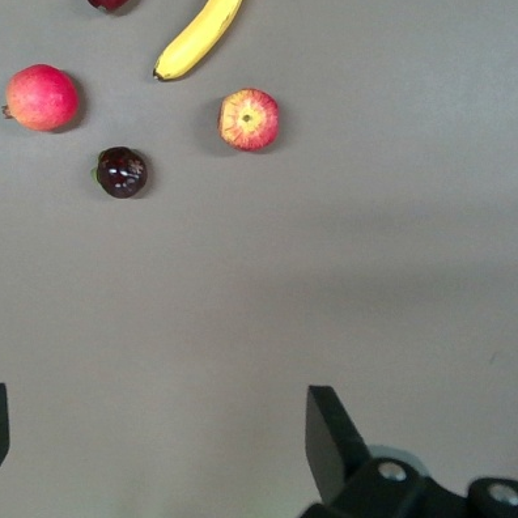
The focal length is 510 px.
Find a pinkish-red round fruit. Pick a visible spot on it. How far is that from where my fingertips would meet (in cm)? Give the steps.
Where the fingertips would meet: pixel (156, 411), depth ~ 16.4 cm
Pinkish-red round fruit: pixel (43, 100), depth ~ 56.8 cm
Ahead = object depth - fingertip depth = 56.8 - 16.4 = 40.4 cm
Right of the fingertips ~ -15.2 cm
Down from the fingertips ~ -19.7 cm
Total distance = sqrt(ahead**2 + right**2 + down**2) = sqrt(40.4**2 + (-15.2)**2 + (-19.7)**2) = 47.4 cm
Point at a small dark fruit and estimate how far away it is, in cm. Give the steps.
Position in the image: (122, 169)
Edge pixels: (96, 172), (147, 172)
Span in pixels = 147 - 96 = 51 px
True span ~ 5.9 cm
Depth = focal length * true span / span in pixels = 510 * 5.9 / 51 = 59.0 cm
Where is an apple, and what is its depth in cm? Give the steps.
Position in the image: (246, 123)
Edge pixels: (247, 89), (247, 151)
Span in pixels = 151 - 89 = 62 px
True span ~ 6.7 cm
Depth = focal length * true span / span in pixels = 510 * 6.7 / 62 = 55.1 cm
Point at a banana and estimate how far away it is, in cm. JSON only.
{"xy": [182, 54], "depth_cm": 57.8}
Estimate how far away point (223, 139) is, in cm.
62.3
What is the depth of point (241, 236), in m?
0.638
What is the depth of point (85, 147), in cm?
63.5
